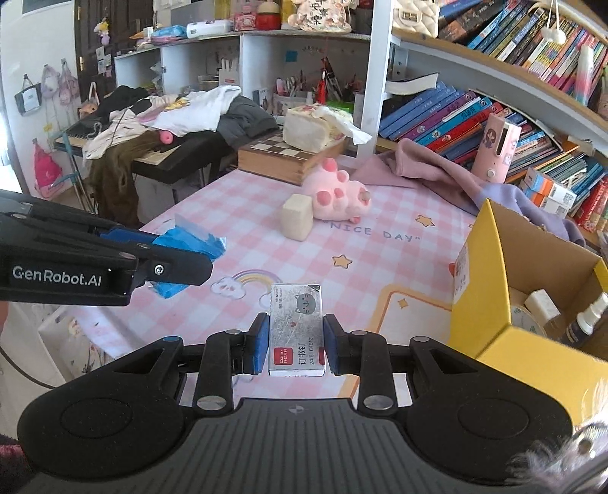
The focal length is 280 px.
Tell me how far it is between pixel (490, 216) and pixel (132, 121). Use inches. around 34.3 in
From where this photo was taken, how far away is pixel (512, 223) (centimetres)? around 29.6 cm
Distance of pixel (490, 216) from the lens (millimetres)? around 270 mm
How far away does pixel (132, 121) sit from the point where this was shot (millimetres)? around 667 mm
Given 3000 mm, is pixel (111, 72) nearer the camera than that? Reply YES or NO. YES
